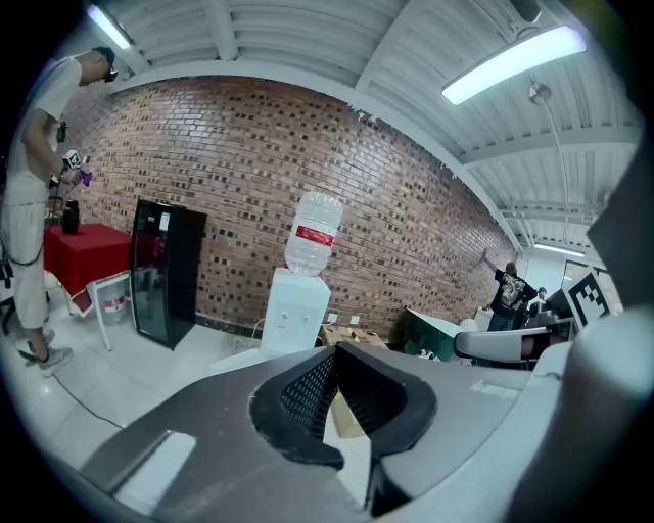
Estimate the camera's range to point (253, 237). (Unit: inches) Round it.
Its depth is about 45in.
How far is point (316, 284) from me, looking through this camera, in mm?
782mm or so.
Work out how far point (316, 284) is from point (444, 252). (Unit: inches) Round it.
Somewhere around 68in.
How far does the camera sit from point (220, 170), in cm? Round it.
Around 96cm.
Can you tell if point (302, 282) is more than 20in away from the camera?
yes
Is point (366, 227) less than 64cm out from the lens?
no
